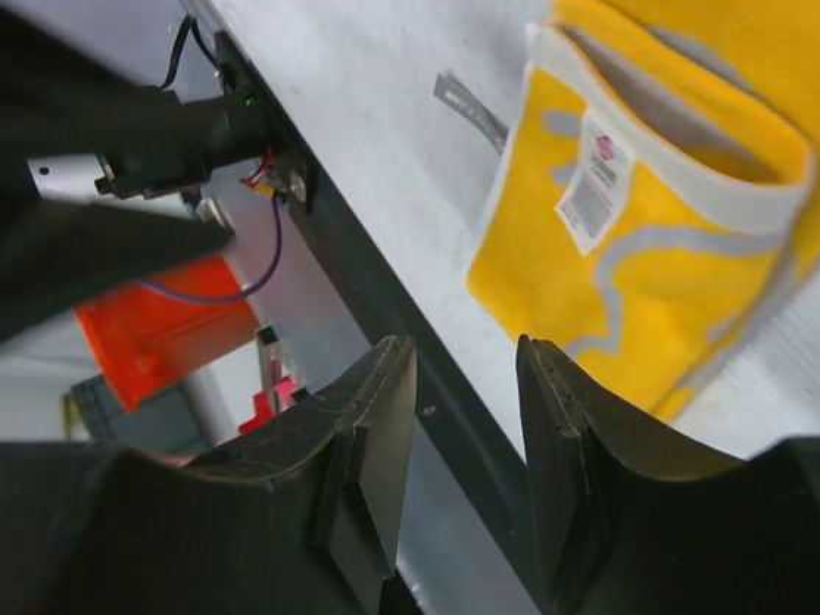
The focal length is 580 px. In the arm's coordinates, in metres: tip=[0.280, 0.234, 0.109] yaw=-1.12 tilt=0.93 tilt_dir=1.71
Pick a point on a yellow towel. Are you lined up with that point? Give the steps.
Yellow towel: pixel (663, 168)
Spot straight below the gripper: (658, 235)
Offset right in the picture ≈ -0.002 m
Offset up in the picture ≈ 0.024 m
Picture right, in the arm's axes = (cos(yaw), sin(yaw)) = (cos(-1.12), sin(-1.12)) = (0.436, -0.900)
Picture up, in the arm's axes = (-sin(yaw), cos(yaw)) = (0.900, 0.436)
Move = offset right × picture right + offset up × picture up = -0.002 × (0.436, -0.900) + 0.024 × (0.900, 0.436) = (0.021, 0.012) m
Goal = tip + move = (0.280, 0.234) + (0.021, 0.012) = (0.301, 0.246) m
Length of the move = √(0.021² + 0.012²) = 0.024 m
Lined up (within 0.02 m)? 0.024 ≥ 0.02, so no
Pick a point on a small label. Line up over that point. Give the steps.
Small label: pixel (591, 208)
Spot straight below the gripper: (658, 235)
Offset right in the picture ≈ -0.033 m
Offset up in the picture ≈ -0.006 m (measured in the arm's xy plane; from this camera angle, the point appears above the landing spot)
Picture right, in the arm's axes = (cos(yaw), sin(yaw)) = (cos(-1.12), sin(-1.12)) = (0.436, -0.900)
Picture up, in the arm's axes = (-sin(yaw), cos(yaw)) = (0.900, 0.436)
Move = offset right × picture right + offset up × picture up = -0.033 × (0.436, -0.900) + (-0.006) × (0.900, 0.436) = (-0.020, 0.027) m
Goal = tip + move = (0.280, 0.234) + (-0.020, 0.027) = (0.260, 0.261) m
Length of the move = √((-0.020)² + 0.027²) = 0.034 m
Already lined up (within 0.02 m)? 0.034 ≥ 0.02, so no
